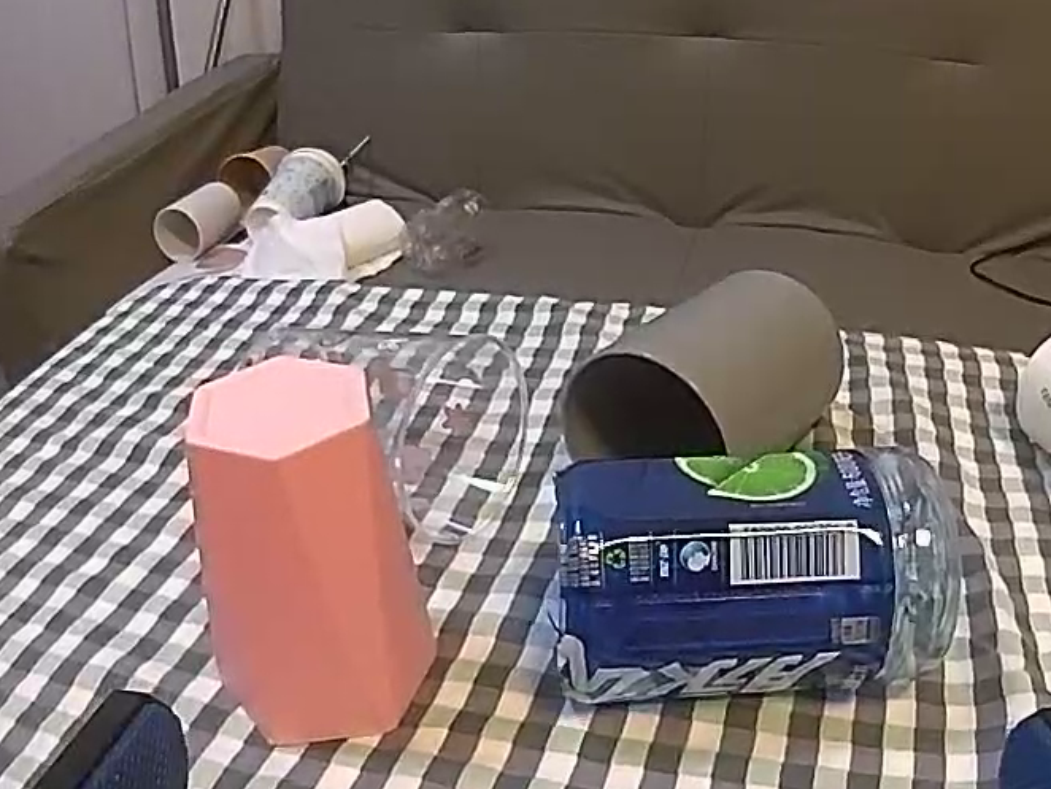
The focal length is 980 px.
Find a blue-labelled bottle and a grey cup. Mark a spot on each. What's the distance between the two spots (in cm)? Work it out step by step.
Blue-labelled bottle: at (788, 570), depth ≈ 24.8 cm
Grey cup: at (735, 369), depth ≈ 32.7 cm
Offset across the image ≈ 5.6 cm
Depth offset = 32.7 − 24.8 = 7.9 cm
Straight-line distance = √(offset across the image² + depth offset²) = √(5.6² + 7.9²) = 9.7 cm
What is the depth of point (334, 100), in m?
1.225
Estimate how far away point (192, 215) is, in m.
1.066
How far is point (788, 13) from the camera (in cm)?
107.8
